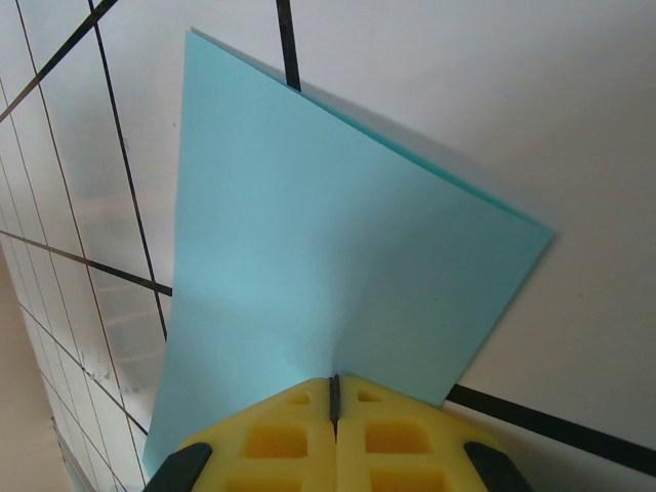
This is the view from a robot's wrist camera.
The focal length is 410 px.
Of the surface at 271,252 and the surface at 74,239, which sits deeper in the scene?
the surface at 74,239

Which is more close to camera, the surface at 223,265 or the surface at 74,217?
the surface at 223,265

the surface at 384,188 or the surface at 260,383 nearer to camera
the surface at 384,188

